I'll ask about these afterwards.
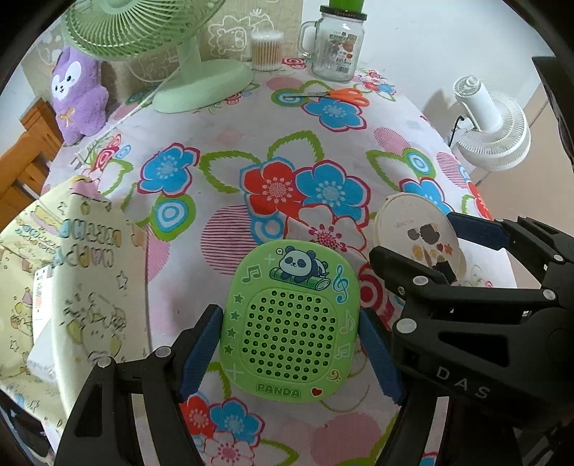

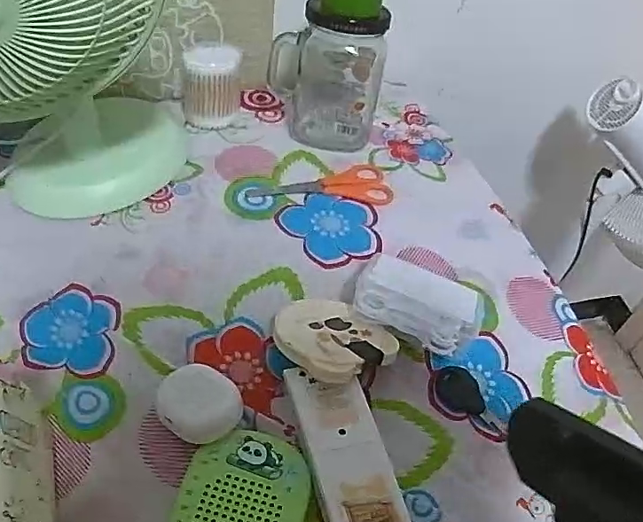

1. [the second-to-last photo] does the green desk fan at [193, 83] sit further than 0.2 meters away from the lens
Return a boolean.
true
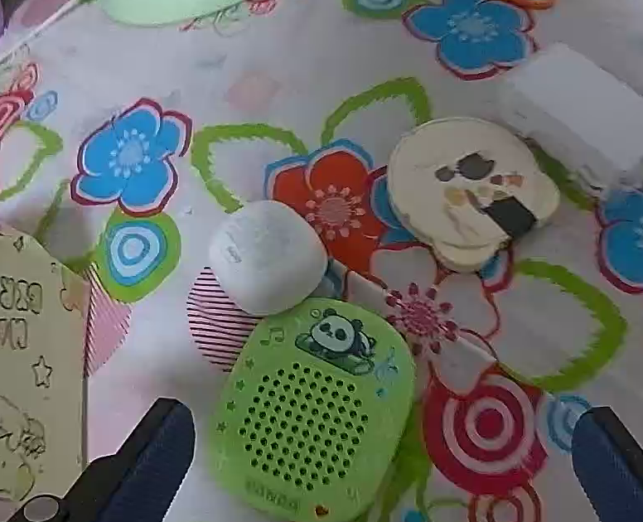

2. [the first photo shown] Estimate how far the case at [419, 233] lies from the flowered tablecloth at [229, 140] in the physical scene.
0.21 meters
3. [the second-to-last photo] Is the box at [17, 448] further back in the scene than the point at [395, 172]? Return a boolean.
false
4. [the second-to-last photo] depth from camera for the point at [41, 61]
0.29 meters
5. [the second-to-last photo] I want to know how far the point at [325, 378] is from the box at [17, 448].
0.18 meters
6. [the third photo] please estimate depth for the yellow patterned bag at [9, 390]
0.16 meters
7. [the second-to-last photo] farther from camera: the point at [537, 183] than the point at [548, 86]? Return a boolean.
true
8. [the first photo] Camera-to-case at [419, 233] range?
0.13 meters
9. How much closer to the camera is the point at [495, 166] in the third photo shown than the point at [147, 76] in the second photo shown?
0.31 meters
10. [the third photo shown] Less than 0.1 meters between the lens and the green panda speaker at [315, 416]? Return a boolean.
false
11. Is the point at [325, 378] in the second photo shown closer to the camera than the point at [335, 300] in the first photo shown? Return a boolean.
false
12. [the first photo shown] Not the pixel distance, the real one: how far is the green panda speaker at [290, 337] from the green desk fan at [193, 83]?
0.36 meters
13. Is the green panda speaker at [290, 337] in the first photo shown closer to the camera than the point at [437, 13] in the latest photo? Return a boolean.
true
